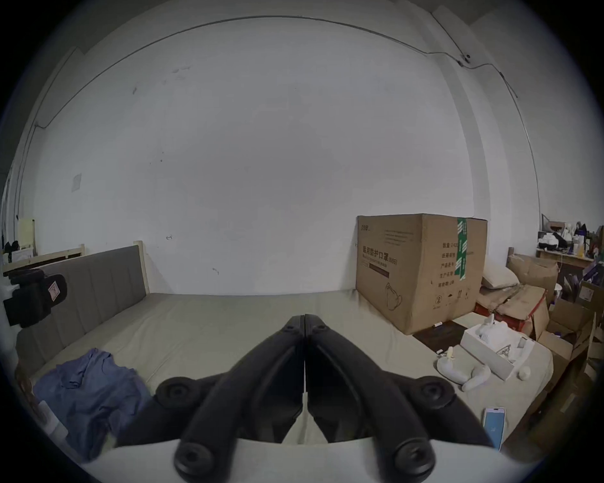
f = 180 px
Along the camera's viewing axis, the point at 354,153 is 1121 millimetres out.
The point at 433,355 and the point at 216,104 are 1811 millimetres apart.
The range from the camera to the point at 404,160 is 1160 millimetres.
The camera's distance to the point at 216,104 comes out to 963 millimetres.
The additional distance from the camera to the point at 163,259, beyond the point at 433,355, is 574 millimetres.
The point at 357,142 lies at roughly 1115 millimetres from the camera.
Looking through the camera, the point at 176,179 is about 986 millimetres away.
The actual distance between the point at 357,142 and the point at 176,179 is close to 1258 millimetres.
